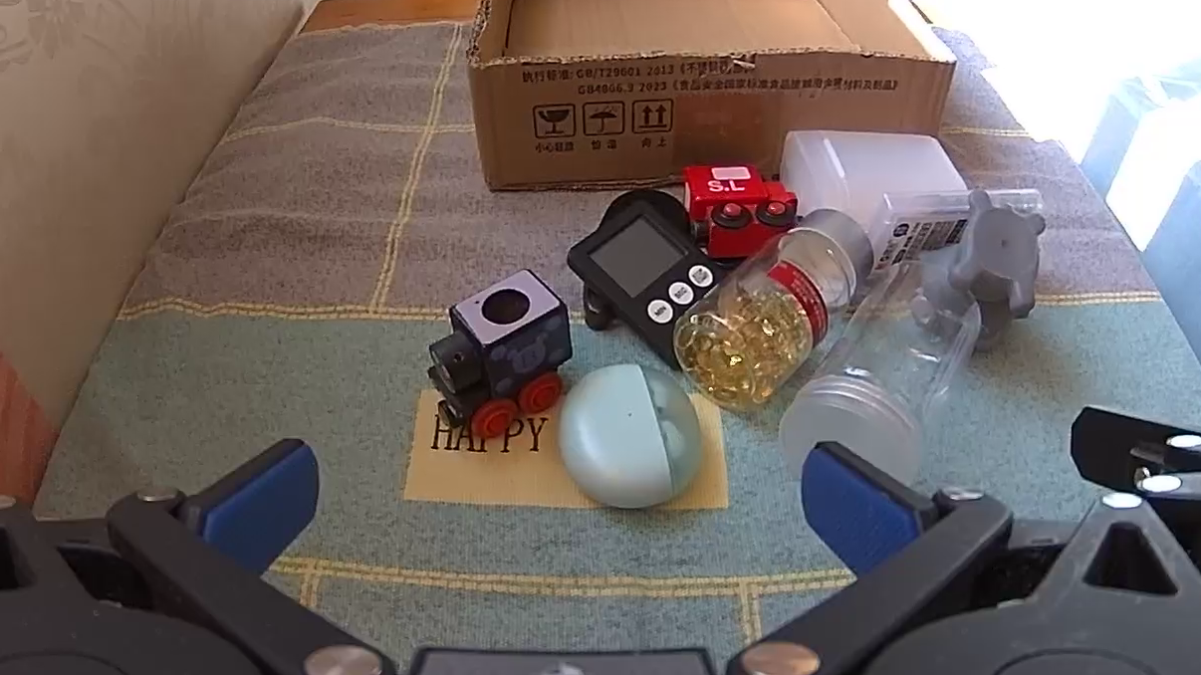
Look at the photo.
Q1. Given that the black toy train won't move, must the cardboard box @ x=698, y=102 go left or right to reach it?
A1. left

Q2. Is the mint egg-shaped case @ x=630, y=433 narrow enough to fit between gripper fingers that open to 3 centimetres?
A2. no

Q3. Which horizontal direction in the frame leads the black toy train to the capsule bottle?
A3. right

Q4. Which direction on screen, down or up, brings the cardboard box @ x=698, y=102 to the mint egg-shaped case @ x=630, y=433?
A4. down

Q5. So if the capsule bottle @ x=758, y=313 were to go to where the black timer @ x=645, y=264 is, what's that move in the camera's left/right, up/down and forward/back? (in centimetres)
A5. 3.7 to the left, 1.9 up, 5.1 forward

